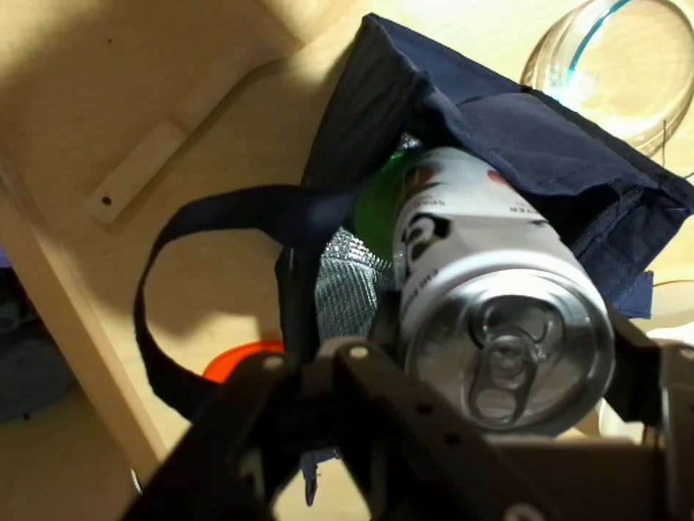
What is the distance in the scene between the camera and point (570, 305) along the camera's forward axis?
138mm

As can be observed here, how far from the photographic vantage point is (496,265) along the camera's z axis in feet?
0.450

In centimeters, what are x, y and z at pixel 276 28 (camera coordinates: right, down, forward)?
(-5.2, -17.4, 40.4)

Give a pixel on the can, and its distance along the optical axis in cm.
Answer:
(478, 217), 16.4 cm

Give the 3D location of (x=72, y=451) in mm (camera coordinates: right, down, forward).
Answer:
(-403, 282, 819)

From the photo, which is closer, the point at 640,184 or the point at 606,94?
the point at 640,184

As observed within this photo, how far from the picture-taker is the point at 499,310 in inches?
5.46

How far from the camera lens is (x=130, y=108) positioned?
0.440 m

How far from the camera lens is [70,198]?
477 mm

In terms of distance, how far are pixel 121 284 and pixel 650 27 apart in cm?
51.5

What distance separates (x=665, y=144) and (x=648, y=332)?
17.1 cm

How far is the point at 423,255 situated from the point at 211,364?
46.2cm

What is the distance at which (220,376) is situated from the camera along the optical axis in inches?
22.70

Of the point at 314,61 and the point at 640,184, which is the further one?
the point at 314,61

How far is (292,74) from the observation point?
42.8 cm

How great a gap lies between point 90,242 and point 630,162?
0.446 m

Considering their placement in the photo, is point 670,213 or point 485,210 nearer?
point 485,210

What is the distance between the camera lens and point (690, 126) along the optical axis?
0.451 meters
